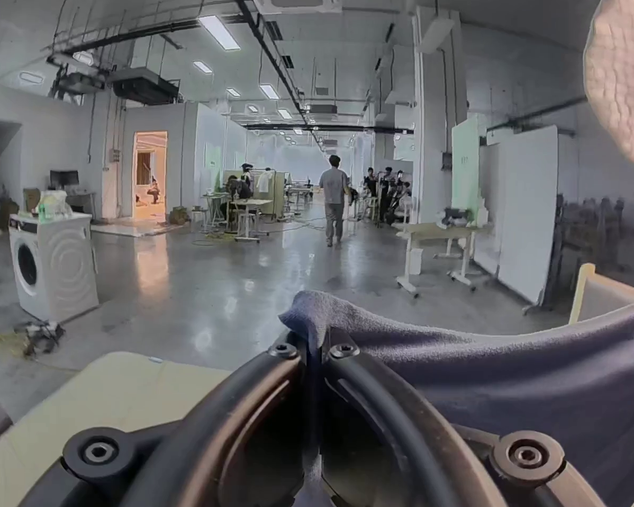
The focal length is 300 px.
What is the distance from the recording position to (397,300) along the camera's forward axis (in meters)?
3.06

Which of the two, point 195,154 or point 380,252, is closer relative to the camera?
point 380,252

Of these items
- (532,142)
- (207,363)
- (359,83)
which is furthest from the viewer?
(359,83)

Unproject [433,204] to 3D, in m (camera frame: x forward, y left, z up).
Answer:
(5.661, -2.318, 0.929)

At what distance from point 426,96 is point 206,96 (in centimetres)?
538.2

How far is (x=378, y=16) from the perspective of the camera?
511.3cm

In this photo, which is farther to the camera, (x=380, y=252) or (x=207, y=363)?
(x=380, y=252)

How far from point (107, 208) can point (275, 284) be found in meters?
5.38

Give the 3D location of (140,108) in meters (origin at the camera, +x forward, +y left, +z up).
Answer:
(6.051, 4.456, 3.442)

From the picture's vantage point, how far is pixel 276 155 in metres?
7.09

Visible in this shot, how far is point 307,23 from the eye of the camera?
18.343 ft

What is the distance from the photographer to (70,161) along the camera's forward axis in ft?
17.62

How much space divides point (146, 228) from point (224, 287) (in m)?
3.66

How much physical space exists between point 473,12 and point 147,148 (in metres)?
8.35

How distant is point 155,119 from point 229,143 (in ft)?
6.56

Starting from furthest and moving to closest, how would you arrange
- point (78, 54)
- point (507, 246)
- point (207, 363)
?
point (78, 54) > point (507, 246) > point (207, 363)

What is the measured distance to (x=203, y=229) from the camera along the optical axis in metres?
6.17

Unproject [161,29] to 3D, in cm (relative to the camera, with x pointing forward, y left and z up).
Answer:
(354.8, 262.0, 354.9)

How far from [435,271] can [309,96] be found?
19.758 ft

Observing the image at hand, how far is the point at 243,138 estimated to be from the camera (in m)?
6.94

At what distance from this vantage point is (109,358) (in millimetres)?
1012

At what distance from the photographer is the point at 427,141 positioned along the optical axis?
18.087 feet
